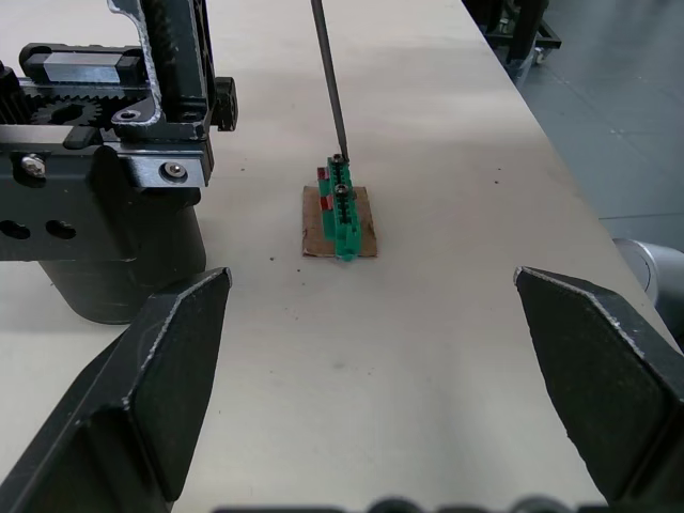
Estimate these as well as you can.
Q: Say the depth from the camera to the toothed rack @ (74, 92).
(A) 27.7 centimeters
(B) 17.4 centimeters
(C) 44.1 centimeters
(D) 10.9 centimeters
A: D
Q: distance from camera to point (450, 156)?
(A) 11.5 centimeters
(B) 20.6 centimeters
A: B
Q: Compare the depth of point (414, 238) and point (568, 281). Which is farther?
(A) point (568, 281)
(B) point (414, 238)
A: B
